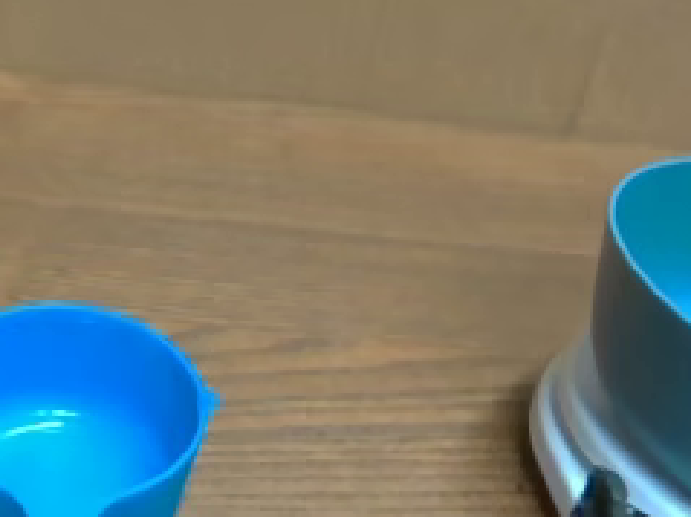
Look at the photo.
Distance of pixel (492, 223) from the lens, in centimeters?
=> Estimated at 53.9 centimeters.
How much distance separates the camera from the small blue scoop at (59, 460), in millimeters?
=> That's 310 millimeters.
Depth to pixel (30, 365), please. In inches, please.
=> It's about 12.2 inches away.
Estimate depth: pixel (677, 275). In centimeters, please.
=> I'd say 39.6 centimeters.
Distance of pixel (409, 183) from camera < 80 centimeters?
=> Yep
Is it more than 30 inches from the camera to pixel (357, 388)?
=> Nope
